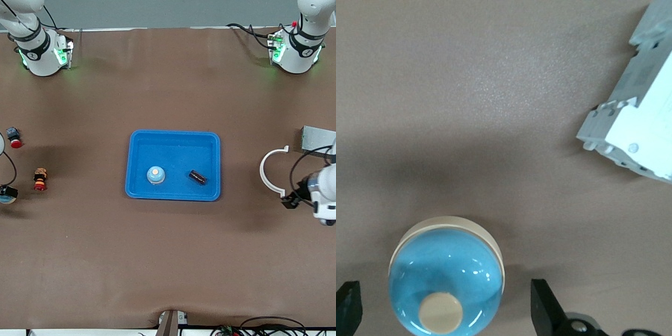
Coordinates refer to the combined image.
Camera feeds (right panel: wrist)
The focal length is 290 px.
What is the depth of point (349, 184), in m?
0.157
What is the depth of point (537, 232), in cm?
15.9
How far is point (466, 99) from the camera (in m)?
0.147
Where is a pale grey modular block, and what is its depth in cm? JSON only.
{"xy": [649, 127], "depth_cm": 11.4}
